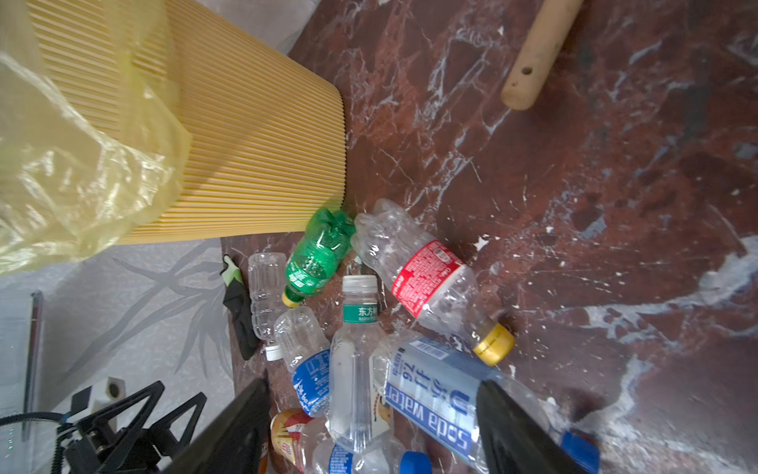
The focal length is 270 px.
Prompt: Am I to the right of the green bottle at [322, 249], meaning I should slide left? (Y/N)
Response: Y

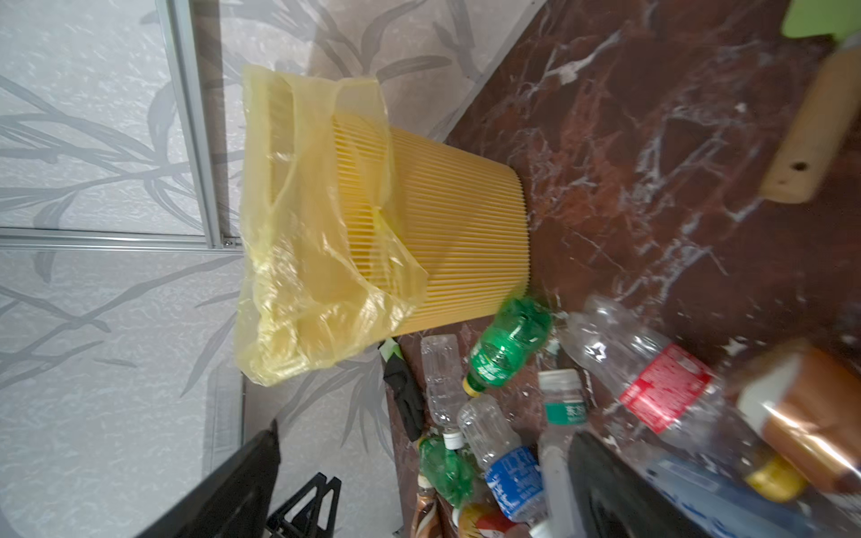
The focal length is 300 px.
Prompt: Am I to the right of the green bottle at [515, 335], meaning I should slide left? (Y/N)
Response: N

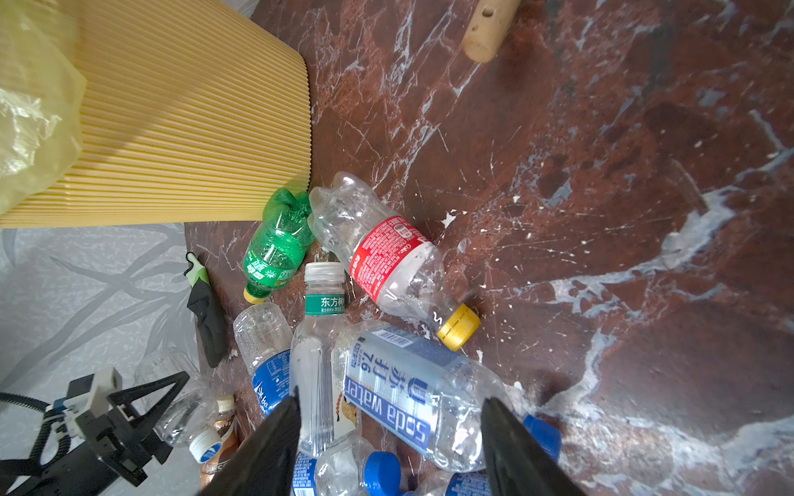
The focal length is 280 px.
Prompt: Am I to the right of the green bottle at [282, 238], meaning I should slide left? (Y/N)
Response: Y

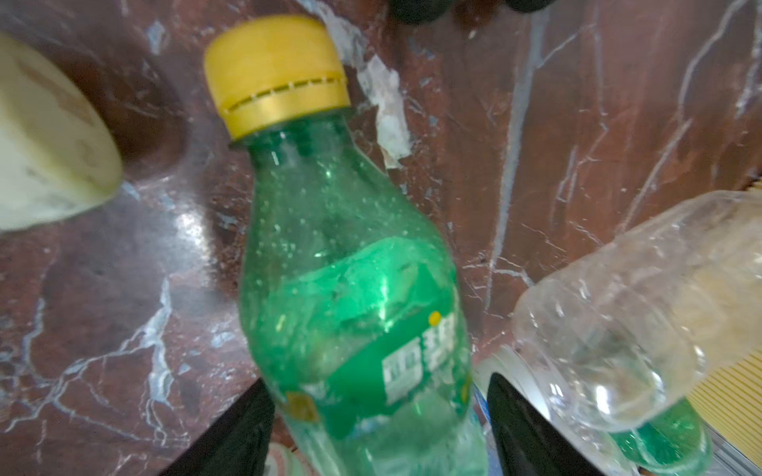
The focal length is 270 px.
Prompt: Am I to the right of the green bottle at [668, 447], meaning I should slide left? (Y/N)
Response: N

